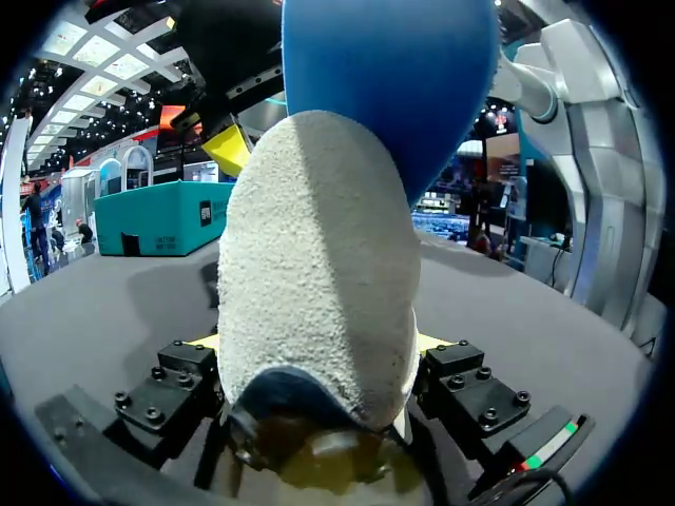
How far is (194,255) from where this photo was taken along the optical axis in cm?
36.7

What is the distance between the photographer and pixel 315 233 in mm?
50

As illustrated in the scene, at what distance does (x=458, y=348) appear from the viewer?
0.229ft

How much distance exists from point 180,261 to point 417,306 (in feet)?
1.216

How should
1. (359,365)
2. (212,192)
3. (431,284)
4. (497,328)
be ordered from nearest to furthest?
(359,365) → (497,328) → (431,284) → (212,192)

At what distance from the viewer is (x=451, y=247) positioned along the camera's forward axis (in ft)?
1.556

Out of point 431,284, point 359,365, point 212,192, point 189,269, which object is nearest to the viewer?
point 359,365

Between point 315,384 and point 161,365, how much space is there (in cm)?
5.8

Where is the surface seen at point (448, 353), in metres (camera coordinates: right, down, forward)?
(0.043, 0.036, 0.066)

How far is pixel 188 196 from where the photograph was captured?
35.4cm

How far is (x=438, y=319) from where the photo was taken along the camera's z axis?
183mm

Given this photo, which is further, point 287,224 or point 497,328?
point 497,328

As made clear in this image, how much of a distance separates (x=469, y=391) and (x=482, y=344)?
0.423ft

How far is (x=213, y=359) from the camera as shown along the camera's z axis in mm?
66

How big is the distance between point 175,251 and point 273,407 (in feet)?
1.363

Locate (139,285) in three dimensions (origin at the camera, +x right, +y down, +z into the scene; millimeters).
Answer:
(-264, 45, 222)

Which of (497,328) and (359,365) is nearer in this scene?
(359,365)

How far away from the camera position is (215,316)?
18.1 cm

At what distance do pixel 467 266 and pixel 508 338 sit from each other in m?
0.222

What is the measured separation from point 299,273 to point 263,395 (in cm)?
3.2

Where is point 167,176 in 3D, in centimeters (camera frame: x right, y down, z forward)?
(-400.2, -186.0, 416.4)

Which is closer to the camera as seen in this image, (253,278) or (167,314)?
(253,278)

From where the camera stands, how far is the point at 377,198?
0.053 metres
